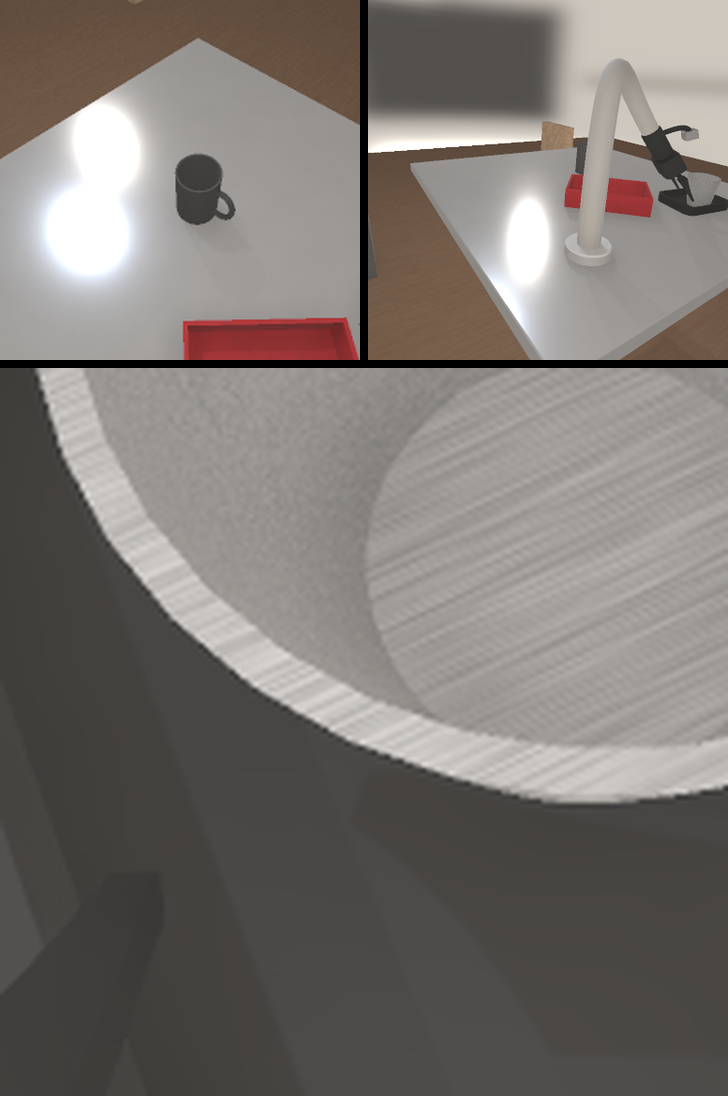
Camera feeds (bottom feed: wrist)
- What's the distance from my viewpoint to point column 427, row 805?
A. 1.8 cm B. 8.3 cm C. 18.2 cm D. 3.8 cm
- C.
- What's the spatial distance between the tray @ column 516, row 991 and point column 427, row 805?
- 2.3 cm.
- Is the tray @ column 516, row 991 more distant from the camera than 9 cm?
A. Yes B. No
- A.
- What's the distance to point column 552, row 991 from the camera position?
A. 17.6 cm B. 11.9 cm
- A.
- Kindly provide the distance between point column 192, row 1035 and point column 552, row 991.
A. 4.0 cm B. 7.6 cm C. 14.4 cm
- A.
